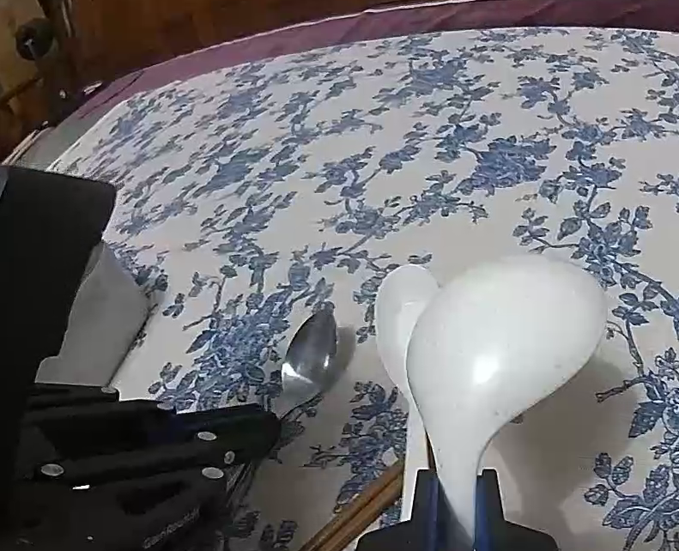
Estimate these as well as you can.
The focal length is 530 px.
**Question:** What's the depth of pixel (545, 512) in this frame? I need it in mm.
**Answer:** 160 mm

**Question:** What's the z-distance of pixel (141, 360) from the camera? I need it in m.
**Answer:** 0.301 m

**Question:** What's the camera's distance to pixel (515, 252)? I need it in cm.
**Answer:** 25.6 cm

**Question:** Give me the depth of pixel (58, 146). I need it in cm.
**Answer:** 82.4 cm

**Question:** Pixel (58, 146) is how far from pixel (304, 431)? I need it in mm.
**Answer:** 832 mm

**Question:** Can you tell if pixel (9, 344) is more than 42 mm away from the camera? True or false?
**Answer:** true

